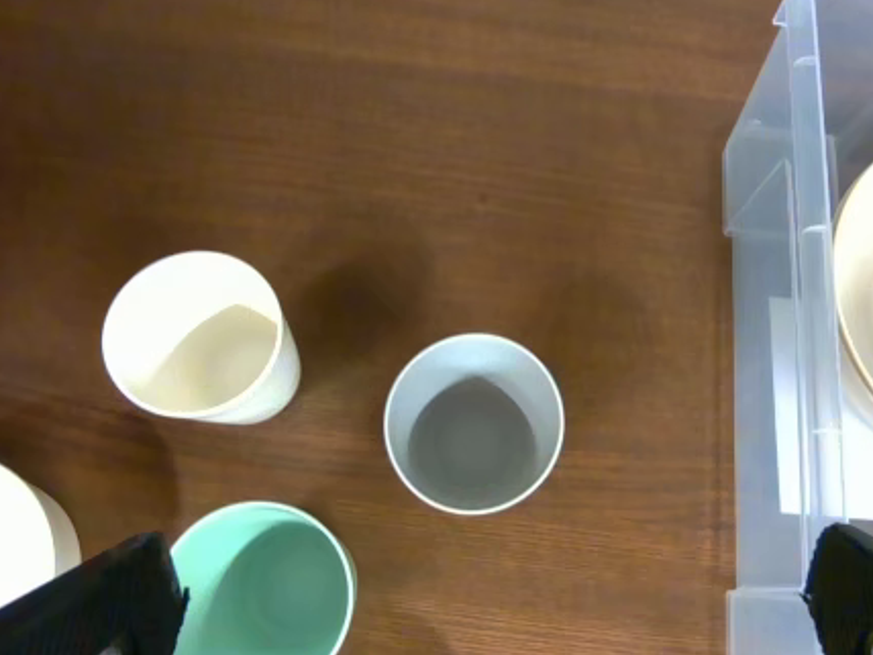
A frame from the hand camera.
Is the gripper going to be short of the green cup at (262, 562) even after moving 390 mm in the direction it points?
No.
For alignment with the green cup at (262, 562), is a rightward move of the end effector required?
No.
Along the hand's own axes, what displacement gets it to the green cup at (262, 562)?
121 mm left, 179 mm down, 176 mm forward.
